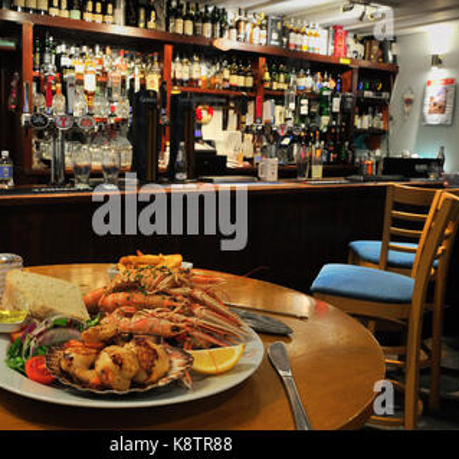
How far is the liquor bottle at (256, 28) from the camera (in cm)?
607.0
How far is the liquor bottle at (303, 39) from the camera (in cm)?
643.2
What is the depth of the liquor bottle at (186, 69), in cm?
562.5
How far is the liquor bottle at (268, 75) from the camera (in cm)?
622.1
